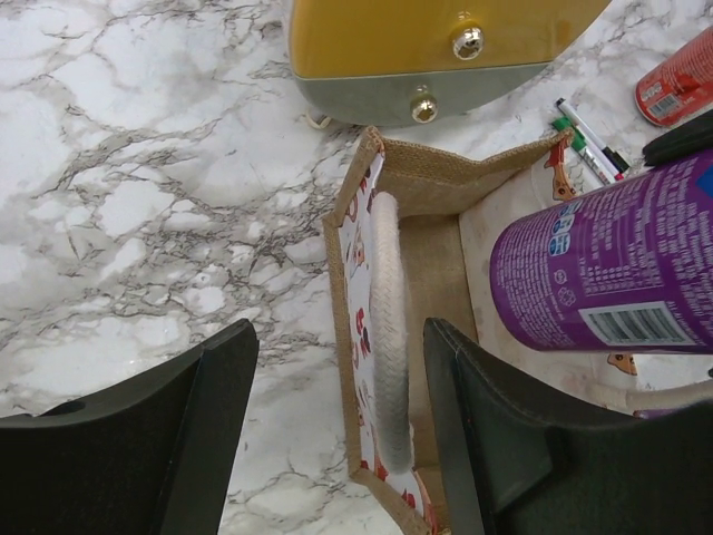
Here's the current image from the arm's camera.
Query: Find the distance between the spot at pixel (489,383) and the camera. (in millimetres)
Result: Roughly 87 millimeters
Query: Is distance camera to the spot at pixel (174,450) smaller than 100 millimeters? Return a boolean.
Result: True
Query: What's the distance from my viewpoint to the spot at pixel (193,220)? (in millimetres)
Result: Roughly 359 millimeters
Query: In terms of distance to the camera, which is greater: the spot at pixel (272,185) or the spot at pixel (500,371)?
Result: The spot at pixel (272,185)
